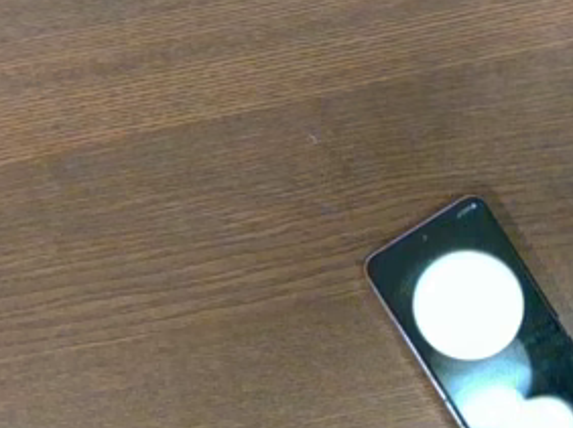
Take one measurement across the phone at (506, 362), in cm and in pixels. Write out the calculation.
Real span ≈ 7.1 cm
Edge pixels: (446, 400), (562, 327)
Apparent span = √((562 - 446)² + (400 - 327)²) = 137 px
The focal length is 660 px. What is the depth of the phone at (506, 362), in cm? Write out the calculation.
Distance from the camera = focal length × real span / apparent span = 660 × 7.1 / 137 = 34.2 cm
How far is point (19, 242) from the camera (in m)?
0.35
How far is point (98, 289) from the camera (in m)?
0.35
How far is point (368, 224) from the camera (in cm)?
34.7
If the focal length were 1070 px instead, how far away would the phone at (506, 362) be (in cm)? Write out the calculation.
Distance from the camera = focal length × real span / apparent span = 1070 × 7.1 / 137 = 55.5 cm
